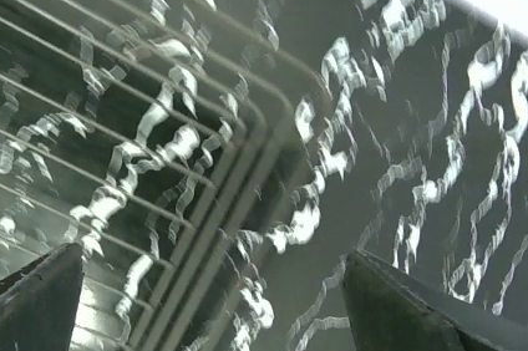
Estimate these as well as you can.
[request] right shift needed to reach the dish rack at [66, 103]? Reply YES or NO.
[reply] NO.
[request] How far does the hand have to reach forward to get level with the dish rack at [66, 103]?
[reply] About 17.4 cm.
